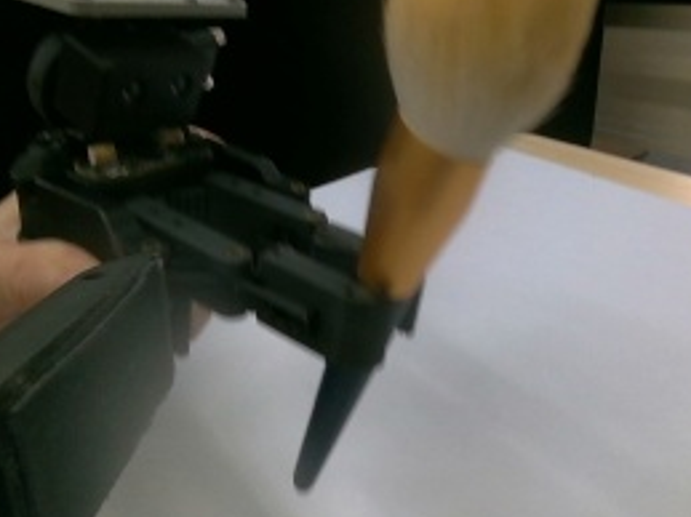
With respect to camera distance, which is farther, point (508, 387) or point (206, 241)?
point (508, 387)

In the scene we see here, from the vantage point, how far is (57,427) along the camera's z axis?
2.60 inches

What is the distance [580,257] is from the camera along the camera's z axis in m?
0.409

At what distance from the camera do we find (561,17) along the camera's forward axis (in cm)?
10.3

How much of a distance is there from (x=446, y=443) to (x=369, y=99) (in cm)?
100.8

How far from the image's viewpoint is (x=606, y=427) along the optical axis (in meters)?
0.276

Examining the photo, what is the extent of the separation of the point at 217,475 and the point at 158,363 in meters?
0.230

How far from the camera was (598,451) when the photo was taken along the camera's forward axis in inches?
10.47

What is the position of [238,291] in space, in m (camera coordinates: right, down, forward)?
(-0.029, 0.009, 0.163)

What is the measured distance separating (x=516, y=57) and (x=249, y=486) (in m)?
0.247

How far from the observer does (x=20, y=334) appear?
6.9 cm

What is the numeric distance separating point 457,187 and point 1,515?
0.103m

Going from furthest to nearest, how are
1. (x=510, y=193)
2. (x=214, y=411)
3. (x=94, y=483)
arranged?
(x=510, y=193) > (x=214, y=411) > (x=94, y=483)

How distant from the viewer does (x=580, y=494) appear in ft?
0.815

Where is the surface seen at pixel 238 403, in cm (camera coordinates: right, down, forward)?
(-6.0, 8.3, 33.9)

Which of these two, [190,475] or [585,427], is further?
[190,475]

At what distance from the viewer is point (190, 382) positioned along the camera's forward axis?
0.364 metres

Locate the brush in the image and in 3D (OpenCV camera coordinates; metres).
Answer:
[457,115], at (0.023, -0.029, 0.116)
